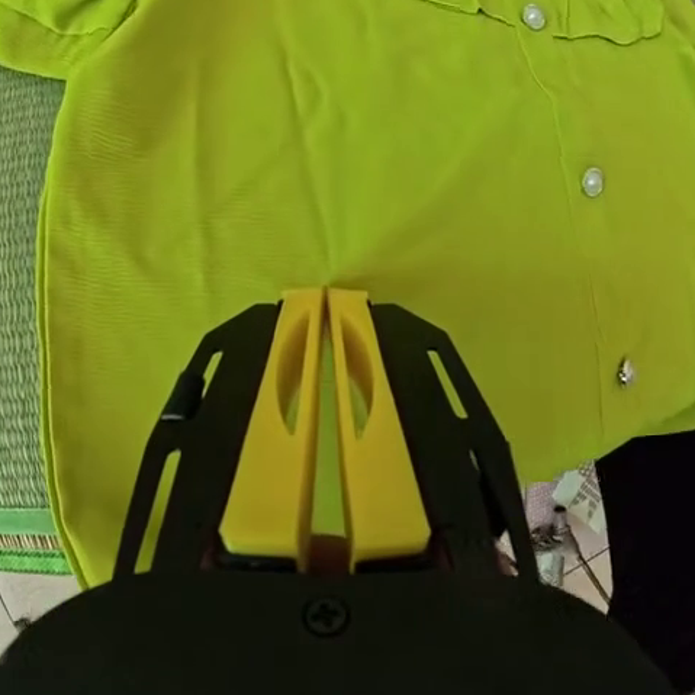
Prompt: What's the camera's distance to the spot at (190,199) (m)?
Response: Around 0.209 metres.

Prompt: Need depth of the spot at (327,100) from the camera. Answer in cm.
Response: Around 22.8 centimetres.

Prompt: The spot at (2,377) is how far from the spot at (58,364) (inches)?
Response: Around 1.7 inches.

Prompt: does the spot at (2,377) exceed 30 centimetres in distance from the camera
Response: No.

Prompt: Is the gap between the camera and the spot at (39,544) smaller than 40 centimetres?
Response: Yes.

